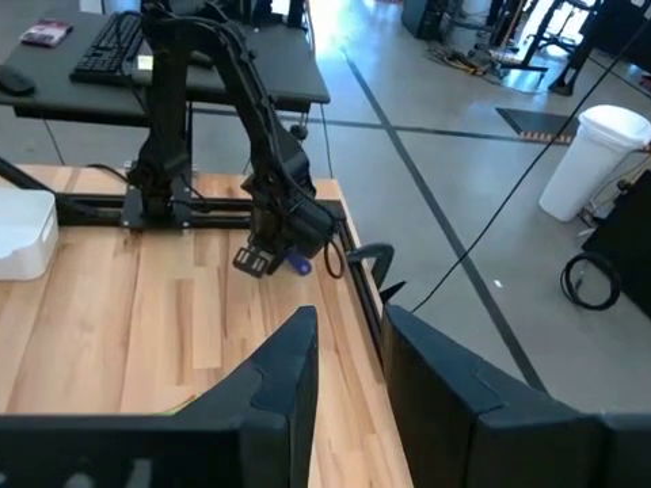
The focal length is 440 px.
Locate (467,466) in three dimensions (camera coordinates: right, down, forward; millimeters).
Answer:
(20, 32, 63)

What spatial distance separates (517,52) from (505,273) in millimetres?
3341

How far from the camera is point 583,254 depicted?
88.14 inches

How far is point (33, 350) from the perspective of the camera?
1.983ft

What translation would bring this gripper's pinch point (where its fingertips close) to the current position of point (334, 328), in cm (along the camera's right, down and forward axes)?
(0.7, 12.5, 64.1)

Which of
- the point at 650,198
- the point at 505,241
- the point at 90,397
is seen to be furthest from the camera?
the point at 505,241

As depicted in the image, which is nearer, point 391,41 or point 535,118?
point 535,118

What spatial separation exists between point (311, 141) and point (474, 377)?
9.290 feet

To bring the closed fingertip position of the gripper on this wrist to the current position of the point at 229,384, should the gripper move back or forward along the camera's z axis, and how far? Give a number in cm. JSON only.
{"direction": "back", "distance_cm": 4.4}

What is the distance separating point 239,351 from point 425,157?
2524 mm

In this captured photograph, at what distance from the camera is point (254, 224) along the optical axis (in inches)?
28.58

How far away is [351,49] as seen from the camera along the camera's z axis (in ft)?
13.840

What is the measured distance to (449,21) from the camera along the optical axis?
15.287 feet

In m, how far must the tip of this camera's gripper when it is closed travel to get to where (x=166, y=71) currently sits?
0.617

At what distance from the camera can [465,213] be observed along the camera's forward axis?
2569 millimetres

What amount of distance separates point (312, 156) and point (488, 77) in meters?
2.640

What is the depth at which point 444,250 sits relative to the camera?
2.285m

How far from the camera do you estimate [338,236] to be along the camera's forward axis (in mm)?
921

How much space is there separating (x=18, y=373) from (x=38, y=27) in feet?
3.535

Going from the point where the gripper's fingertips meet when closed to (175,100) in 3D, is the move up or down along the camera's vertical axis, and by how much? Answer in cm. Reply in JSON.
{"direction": "up", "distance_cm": 23.5}

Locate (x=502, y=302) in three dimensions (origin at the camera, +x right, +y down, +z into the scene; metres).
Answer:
(0.828, 0.277, 2.085)

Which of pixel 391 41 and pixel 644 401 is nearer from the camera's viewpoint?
pixel 644 401

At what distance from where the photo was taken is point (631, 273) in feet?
7.329

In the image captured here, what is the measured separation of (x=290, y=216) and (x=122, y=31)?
0.980 metres

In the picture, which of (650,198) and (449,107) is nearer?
(650,198)

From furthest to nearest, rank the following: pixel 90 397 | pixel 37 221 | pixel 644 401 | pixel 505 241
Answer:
1. pixel 505 241
2. pixel 644 401
3. pixel 37 221
4. pixel 90 397

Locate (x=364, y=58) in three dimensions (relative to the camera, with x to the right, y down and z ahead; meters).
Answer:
(0.353, -1.703, 4.064)
